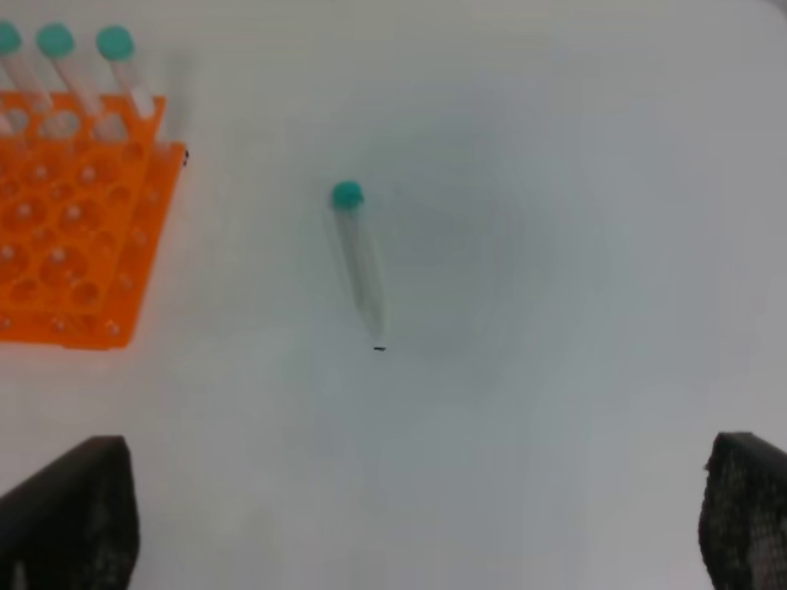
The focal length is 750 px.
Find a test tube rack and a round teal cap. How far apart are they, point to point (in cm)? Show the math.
Test tube rack: pixel (86, 199), depth ~ 46.7 cm
Round teal cap: pixel (113, 39), depth ~ 44.3 cm
Offset across the image ~ 9.4 cm
Depth offset = 46.7 - 44.3 = 2.4 cm
Distance = sqrt(offset across the image**2 + depth offset**2) = sqrt(9.4**2 + 2.4**2) = 9.7 cm
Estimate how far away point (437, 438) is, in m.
0.44
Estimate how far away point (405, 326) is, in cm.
48.0
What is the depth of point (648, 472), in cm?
43.4
